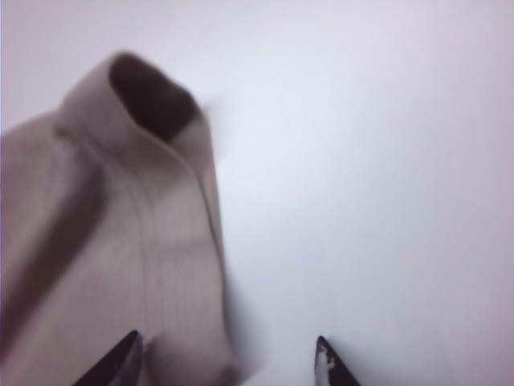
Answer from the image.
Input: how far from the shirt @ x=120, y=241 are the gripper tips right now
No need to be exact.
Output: Roughly 5 centimetres.
